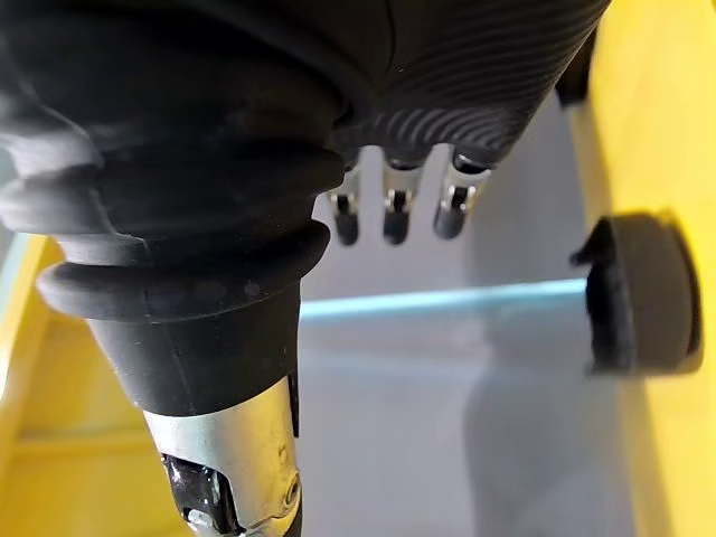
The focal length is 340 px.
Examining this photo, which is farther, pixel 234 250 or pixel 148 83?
pixel 234 250

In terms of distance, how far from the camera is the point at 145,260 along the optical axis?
2.26 inches

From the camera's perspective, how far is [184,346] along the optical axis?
7.3cm

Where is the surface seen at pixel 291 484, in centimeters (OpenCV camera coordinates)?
(-1.9, 6.6, 11.0)

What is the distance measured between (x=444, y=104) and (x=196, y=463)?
0.378 ft

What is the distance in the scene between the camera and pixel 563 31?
0.068m

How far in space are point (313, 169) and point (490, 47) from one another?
4.4 centimetres

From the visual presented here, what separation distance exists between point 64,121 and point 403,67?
0.193ft

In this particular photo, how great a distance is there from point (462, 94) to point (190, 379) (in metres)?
0.094

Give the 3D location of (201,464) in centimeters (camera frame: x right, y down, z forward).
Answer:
(-4.0, 5.0, 9.2)

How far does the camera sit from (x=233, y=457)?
93 mm

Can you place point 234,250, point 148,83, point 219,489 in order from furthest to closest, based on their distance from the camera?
1. point 219,489
2. point 234,250
3. point 148,83

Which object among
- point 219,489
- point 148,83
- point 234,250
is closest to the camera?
point 148,83

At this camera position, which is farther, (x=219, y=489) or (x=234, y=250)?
(x=219, y=489)

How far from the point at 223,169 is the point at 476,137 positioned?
7.9 centimetres

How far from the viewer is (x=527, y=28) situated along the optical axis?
6.6cm

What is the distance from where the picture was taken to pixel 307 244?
0.072 metres

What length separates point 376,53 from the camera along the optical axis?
0.059m

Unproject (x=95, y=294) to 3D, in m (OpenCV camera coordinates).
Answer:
(-0.044, 0.002, 0.058)

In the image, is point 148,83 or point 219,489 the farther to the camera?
point 219,489

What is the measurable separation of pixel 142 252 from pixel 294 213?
0.027 meters

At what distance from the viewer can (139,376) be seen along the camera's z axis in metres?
0.076

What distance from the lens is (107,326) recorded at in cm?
6.8
